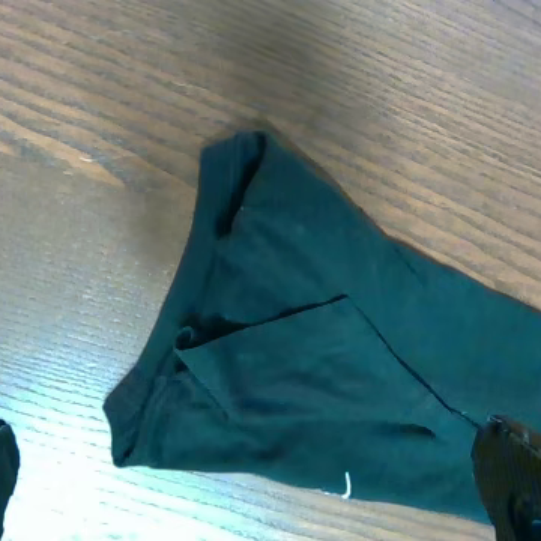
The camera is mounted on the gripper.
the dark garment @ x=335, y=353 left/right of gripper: right
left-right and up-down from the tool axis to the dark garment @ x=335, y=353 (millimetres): 53 to the right and 101 down
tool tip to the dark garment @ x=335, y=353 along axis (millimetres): 170
